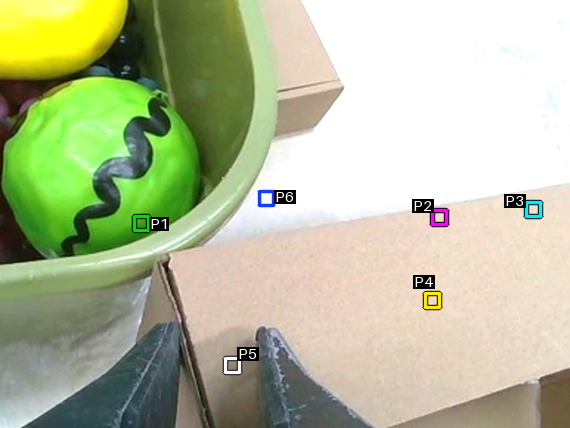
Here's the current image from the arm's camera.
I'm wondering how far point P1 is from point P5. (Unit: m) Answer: About 0.090 m
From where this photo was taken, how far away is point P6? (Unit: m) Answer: About 0.377 m
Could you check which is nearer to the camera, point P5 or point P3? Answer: Point P5
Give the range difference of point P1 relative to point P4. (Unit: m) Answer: About 0.046 m
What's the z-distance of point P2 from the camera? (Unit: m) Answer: About 0.184 m
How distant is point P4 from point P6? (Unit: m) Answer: About 0.218 m
